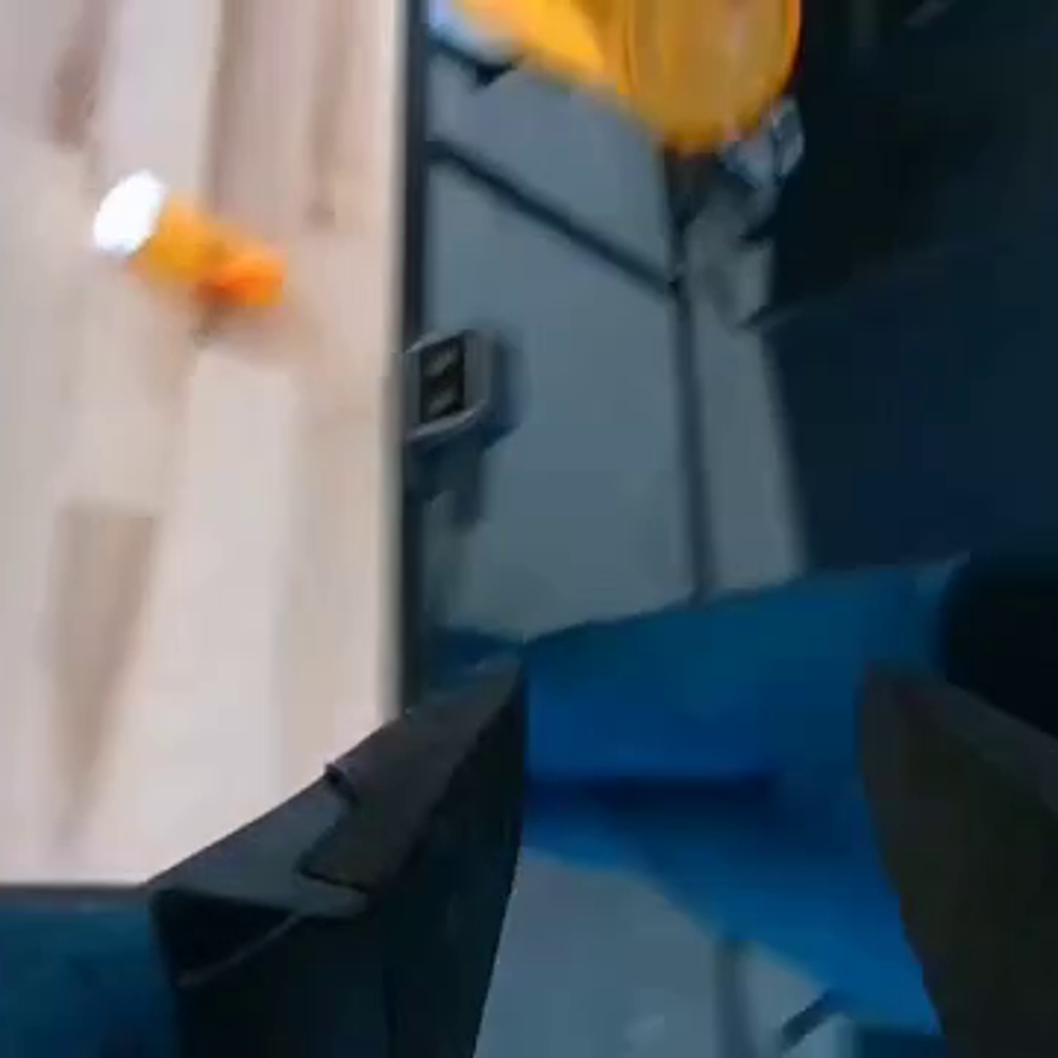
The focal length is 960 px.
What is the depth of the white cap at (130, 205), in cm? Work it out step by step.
Physical size ~ 3.2 cm
Edges: (113, 253), (144, 171)
Size in the image = sqrt((144 - 113)**2 + (253 - 171)**2) = 88 px
Depth = focal length * physical size / size in the image = 960 * 3.2 / 88 = 34.9 cm
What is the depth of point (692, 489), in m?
2.160
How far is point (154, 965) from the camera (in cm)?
3.5
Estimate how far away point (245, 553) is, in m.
0.358
